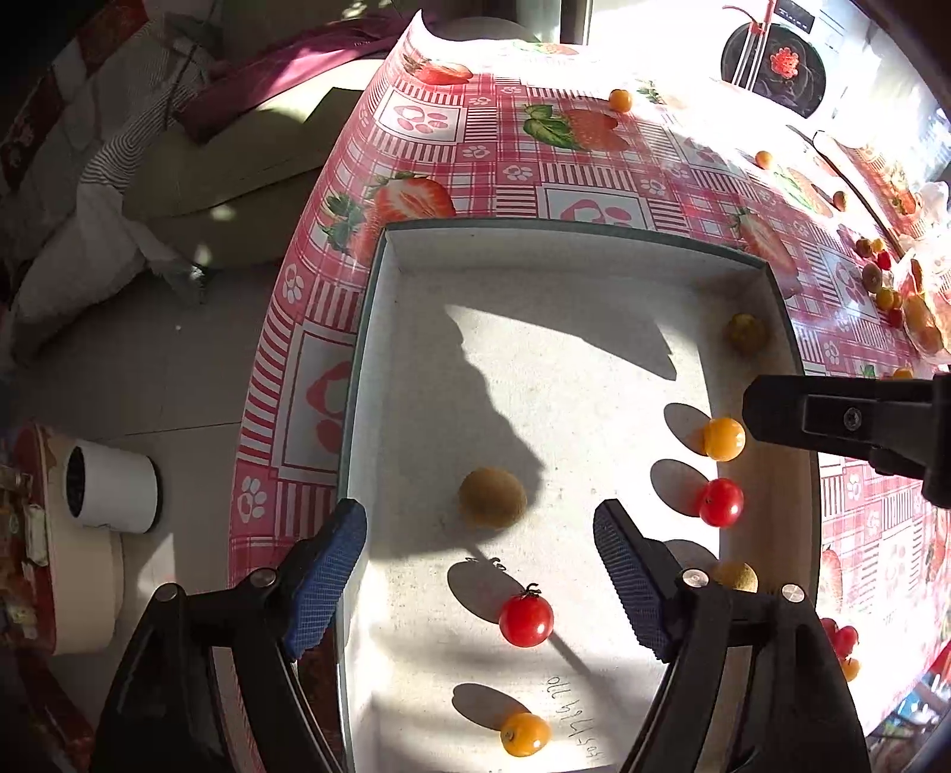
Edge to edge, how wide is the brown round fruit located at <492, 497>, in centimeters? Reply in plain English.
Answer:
For the brown round fruit located at <492, 497>, the width is 2.6 cm.
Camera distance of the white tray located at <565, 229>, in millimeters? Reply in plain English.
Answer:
The white tray located at <565, 229> is at a depth of 158 mm.
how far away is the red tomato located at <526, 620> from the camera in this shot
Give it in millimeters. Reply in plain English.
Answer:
The z-distance from the camera to the red tomato located at <526, 620> is 121 mm.
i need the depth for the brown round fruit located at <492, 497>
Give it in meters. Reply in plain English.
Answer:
The brown round fruit located at <492, 497> lies at roughly 0.132 m from the camera.
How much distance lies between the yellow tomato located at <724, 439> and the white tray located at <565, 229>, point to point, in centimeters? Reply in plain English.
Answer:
From the yellow tomato located at <724, 439> to the white tray located at <565, 229> it is 12.3 cm.
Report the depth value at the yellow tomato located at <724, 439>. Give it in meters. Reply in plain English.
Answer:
The yellow tomato located at <724, 439> appears at a camera distance of 0.141 m.
